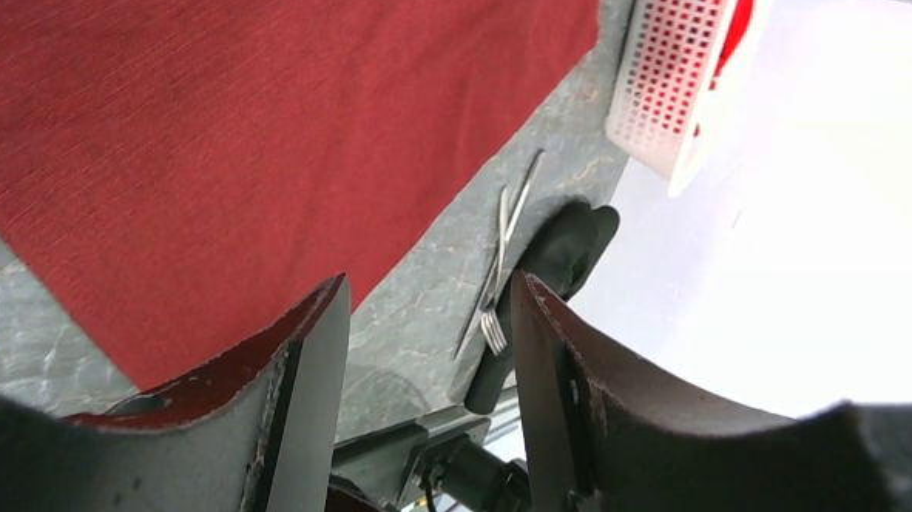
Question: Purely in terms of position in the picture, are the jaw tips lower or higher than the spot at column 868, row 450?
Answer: In the picture, the jaw tips appear higher than the spot at column 868, row 450.

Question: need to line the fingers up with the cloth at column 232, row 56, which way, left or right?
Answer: Going by the photo, left.

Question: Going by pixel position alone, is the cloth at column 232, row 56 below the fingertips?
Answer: No.

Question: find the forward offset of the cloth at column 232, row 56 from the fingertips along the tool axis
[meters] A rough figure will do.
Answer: That'd be 0.13 meters.

